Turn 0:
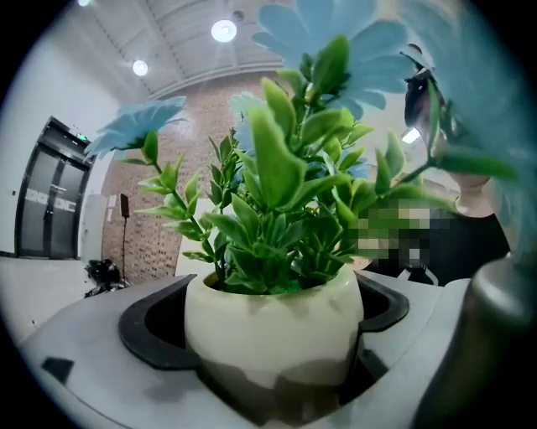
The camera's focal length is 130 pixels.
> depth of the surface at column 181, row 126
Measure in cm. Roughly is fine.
205 cm
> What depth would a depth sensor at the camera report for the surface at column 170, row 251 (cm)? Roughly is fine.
157 cm
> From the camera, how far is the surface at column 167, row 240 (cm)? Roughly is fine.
161 cm
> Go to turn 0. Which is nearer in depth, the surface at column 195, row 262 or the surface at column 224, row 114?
The surface at column 195, row 262
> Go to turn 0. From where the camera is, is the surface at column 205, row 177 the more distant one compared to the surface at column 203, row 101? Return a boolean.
False
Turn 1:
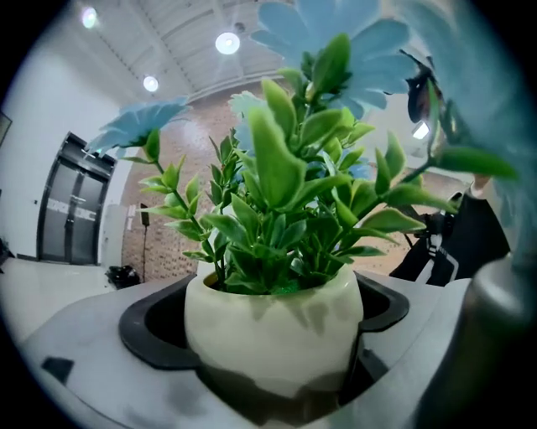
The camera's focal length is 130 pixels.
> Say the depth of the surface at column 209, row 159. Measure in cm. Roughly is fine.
210 cm
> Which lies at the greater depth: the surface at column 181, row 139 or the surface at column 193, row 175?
The surface at column 181, row 139
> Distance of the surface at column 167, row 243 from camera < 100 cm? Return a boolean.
False
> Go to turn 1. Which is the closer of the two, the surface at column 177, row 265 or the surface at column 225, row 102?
The surface at column 177, row 265
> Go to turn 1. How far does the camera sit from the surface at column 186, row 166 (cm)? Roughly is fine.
218 cm
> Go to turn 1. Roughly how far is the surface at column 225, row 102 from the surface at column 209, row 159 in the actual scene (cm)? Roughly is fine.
192 cm
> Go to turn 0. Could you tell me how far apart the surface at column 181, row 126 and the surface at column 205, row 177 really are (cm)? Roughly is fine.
161 cm
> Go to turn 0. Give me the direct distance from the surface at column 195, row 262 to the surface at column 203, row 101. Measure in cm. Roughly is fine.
337 cm
